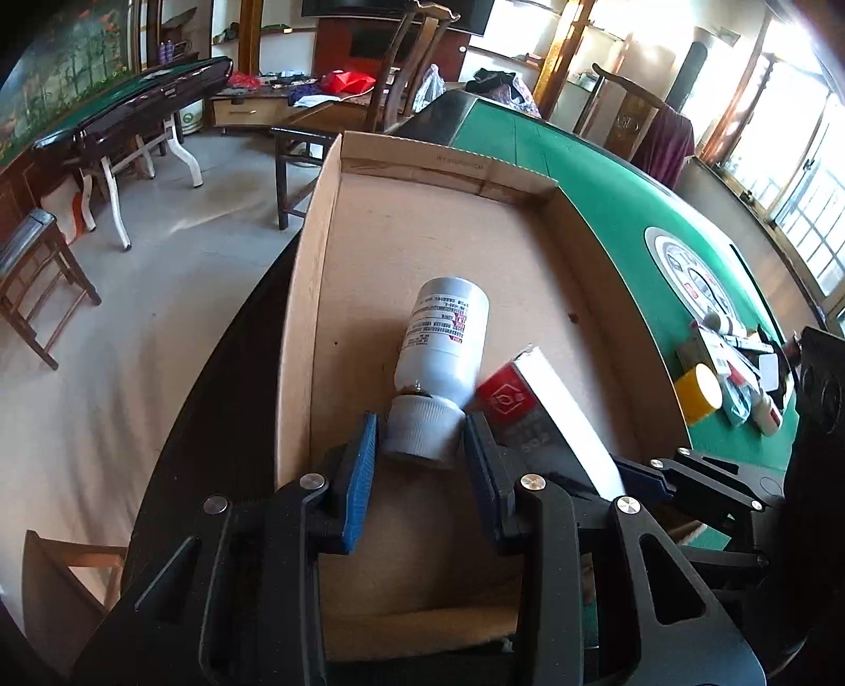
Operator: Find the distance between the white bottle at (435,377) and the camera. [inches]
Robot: 4.7 in
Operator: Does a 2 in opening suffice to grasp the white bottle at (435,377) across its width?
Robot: yes
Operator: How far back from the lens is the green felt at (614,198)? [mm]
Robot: 391 mm
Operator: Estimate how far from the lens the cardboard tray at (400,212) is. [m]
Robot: 0.223 m
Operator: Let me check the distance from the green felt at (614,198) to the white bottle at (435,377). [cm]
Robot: 46.0 cm
